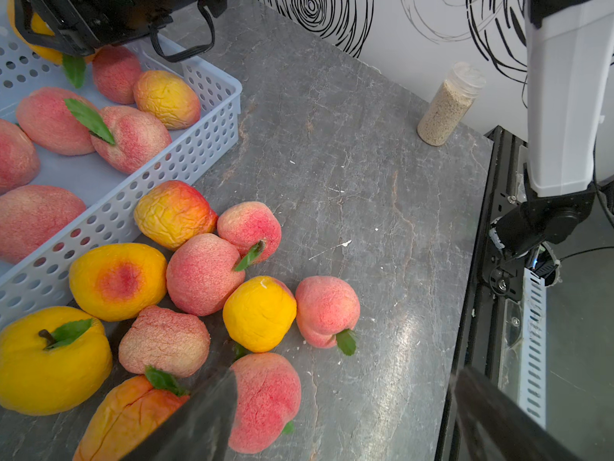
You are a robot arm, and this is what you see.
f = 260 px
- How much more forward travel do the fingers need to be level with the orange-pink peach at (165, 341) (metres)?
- around 0.090 m
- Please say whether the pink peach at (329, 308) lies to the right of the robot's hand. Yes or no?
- no
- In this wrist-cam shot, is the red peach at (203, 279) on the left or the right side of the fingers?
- left
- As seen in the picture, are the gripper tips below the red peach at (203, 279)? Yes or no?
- yes
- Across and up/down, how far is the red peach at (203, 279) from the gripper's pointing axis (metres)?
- left by 0.128 m, down by 0.052 m
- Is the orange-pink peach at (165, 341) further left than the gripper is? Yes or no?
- yes
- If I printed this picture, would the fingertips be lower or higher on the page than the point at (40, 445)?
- higher
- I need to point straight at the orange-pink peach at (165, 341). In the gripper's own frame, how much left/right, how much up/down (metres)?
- left by 0.149 m, down by 0.083 m
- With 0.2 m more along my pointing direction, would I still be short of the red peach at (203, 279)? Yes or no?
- no
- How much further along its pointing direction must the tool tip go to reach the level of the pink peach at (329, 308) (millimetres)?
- around 129 mm
